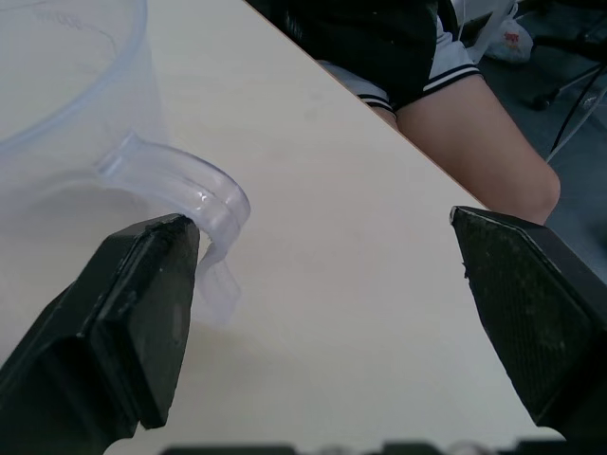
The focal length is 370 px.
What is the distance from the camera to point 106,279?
62mm

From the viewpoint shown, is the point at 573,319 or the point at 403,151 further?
the point at 403,151

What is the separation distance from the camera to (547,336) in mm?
63

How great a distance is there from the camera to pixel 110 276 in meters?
0.06

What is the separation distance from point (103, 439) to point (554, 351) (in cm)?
7.8

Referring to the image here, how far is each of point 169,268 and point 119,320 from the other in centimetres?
1.8

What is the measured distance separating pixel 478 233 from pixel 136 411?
0.265 ft

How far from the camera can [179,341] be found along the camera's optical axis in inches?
3.03

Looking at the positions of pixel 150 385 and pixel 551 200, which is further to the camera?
pixel 551 200

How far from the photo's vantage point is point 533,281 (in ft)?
0.22

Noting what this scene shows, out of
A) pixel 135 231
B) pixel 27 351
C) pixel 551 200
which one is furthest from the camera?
pixel 551 200

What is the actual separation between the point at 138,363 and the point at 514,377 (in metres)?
0.07

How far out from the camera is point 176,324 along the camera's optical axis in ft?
0.25

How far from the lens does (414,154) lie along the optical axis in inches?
9.21

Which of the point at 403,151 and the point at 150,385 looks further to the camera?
the point at 403,151

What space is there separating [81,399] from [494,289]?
3.17 inches

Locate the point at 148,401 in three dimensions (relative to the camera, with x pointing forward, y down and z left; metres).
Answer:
(0.064, 0.031, 0.027)

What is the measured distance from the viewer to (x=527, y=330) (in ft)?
0.22

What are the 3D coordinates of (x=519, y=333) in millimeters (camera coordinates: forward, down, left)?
(70, 21, -41)

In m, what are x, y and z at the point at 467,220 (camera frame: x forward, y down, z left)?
(0.094, -0.001, -0.041)

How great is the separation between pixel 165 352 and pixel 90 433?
17mm

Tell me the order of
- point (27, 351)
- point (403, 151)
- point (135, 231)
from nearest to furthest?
point (27, 351) → point (135, 231) → point (403, 151)

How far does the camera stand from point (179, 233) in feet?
0.27
